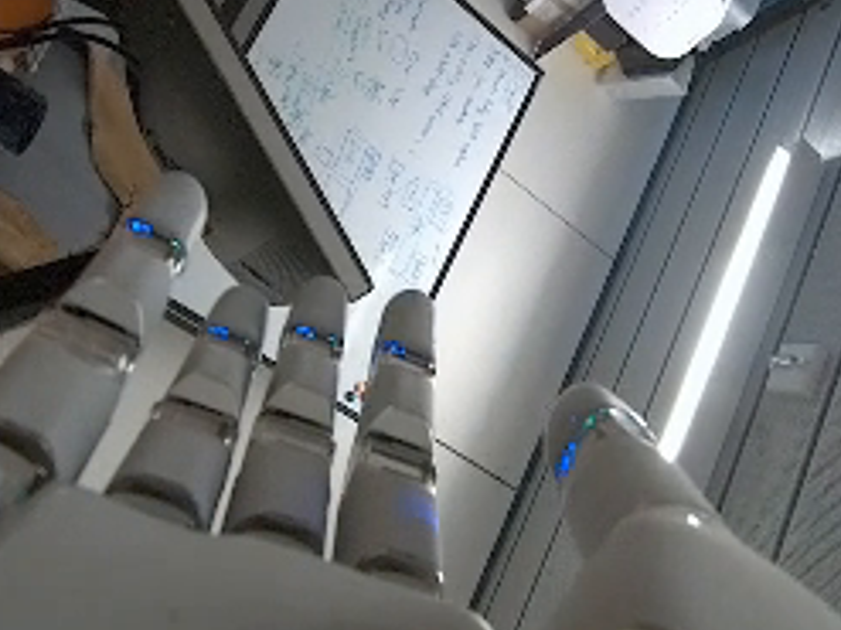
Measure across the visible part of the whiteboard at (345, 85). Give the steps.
Real size ≈ 75.1 cm
Endpoints: (267, 18), (477, 197)
Apparent size = √((477 - 267)² + (197 - 18)²) = 276 px
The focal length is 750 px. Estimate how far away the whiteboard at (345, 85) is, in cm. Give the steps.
Depth = focal length · real size / apparent size = 750 · 75.1 / 276 = 204.1 cm
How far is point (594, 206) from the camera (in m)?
2.766
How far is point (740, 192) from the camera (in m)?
2.386
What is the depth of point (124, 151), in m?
1.786
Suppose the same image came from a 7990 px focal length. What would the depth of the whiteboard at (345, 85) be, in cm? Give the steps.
Depth = focal length · real size / apparent size = 7990 · 75.1 / 276 = 2174.1 cm
